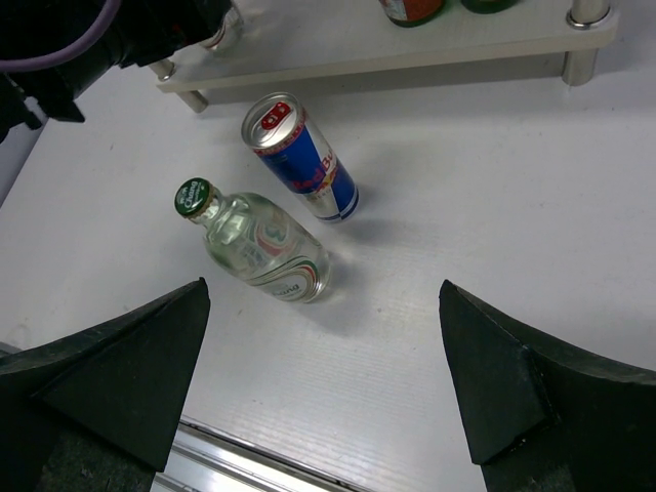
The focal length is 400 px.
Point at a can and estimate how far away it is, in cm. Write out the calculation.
Position in the image: (279, 130)
Opposite edges: (280, 179), (324, 139)
Span in the image = √((324 - 280)² + (179 - 139)²) = 59 px
Real span ≈ 4.8 cm
Distance = focal length · real span / span in the image = 400 · 4.8 / 59 = 32.5 cm
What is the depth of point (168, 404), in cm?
11.6
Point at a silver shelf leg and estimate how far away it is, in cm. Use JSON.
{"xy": [577, 17], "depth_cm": 30.7}
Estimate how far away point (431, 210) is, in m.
0.370
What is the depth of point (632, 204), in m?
0.307
